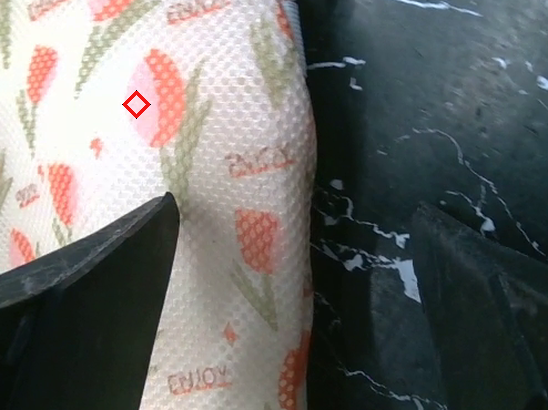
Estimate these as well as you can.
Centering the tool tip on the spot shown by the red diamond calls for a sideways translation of 4.9 cm to the left.
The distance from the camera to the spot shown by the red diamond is 15.0 cm.
